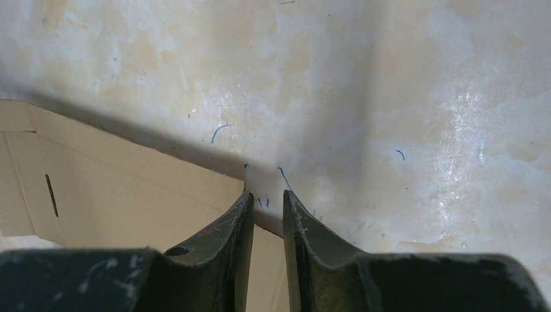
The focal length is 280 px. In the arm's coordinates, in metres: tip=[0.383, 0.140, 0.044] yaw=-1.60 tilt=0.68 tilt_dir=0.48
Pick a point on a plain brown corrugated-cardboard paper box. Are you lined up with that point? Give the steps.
Plain brown corrugated-cardboard paper box: at (138, 198)
Where the gripper would land if lowered vertically: (284, 179)
Error right in the image ≈ -0.115 m
Error up in the image ≈ -0.030 m
Image right, in the arm's axes = (cos(yaw), sin(yaw)) = (cos(-1.60), sin(-1.60)) = (-0.029, -1.000)
Image up, in the arm's axes = (-sin(yaw), cos(yaw)) = (1.000, -0.029)
Move = error right × image right + error up × image up = -0.115 × (-0.029, -1.000) + (-0.030) × (1.000, -0.029) = (-0.027, 0.116) m
Goal = tip + move = (0.383, 0.140) + (-0.027, 0.116) = (0.356, 0.256) m
Length of the move = √((-0.027)² + 0.116²) = 0.119 m
Lined up (within 0.02 m)? 0.119 ≥ 0.02, so no
